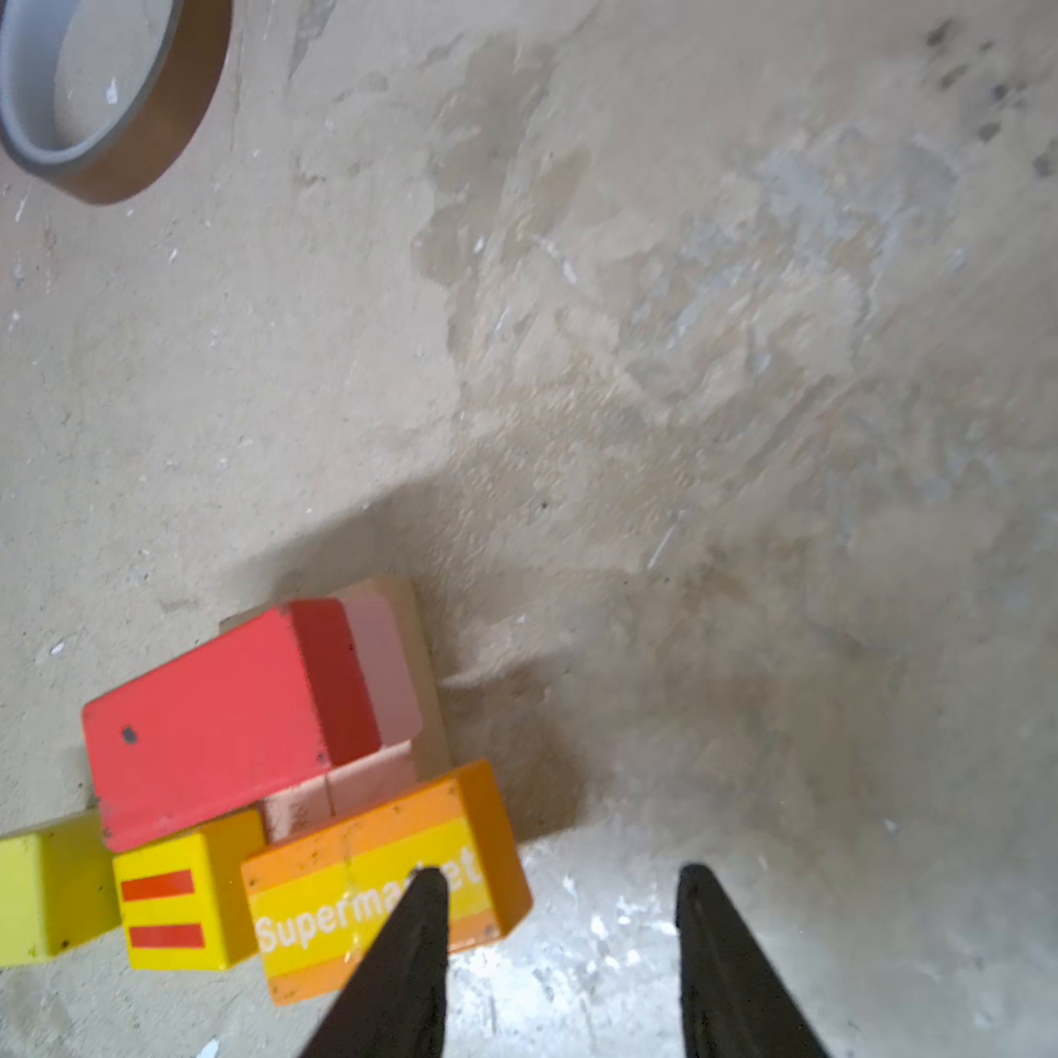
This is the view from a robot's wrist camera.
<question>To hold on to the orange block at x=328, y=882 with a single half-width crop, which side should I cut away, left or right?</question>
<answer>right</answer>
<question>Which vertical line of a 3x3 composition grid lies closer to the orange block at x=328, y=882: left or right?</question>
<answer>left</answer>
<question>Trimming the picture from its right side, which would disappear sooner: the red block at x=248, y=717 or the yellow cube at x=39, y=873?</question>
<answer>the red block</answer>
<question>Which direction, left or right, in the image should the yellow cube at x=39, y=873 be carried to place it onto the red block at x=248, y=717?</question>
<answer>right</answer>
